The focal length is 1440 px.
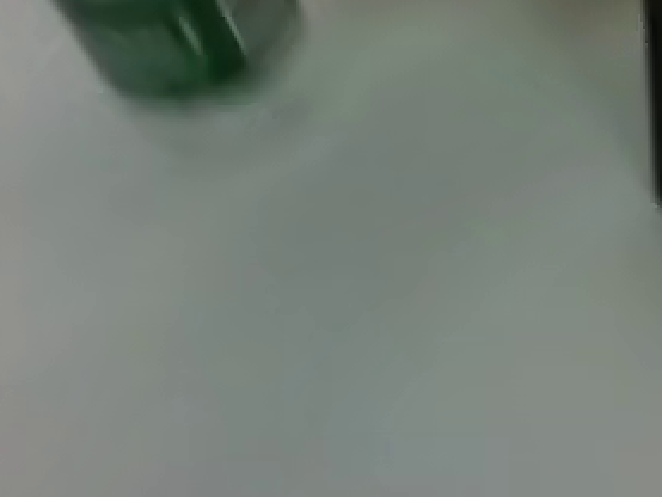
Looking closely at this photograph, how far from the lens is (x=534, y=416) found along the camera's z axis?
0.352 meters

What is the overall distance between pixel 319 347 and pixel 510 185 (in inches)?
2.66

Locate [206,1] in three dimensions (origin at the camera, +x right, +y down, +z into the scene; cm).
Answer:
(-3.3, -6.6, 39.5)

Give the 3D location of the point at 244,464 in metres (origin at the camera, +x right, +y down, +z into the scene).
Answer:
(-0.021, 0.054, 0.363)

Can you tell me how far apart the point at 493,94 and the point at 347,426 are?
0.343 feet

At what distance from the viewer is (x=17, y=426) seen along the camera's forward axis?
1.254 ft

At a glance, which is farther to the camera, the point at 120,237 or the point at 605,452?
the point at 120,237

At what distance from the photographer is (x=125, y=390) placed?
1.249 feet

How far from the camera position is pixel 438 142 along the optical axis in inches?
15.65

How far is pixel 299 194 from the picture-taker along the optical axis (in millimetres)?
399

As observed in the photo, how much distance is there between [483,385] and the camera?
14.14 inches

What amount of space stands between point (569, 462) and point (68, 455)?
0.127 meters

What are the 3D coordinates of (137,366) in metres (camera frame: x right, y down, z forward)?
(-0.050, 0.031, 0.383)

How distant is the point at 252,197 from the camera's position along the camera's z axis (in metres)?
0.401

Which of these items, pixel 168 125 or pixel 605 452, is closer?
pixel 605 452

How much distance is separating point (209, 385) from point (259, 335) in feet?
0.059

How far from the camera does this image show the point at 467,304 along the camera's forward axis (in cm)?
37.1

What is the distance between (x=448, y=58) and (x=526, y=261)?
7.1 cm

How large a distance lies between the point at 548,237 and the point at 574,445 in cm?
5.9

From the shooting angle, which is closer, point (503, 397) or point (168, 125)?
point (503, 397)

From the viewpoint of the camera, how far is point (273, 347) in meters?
0.377
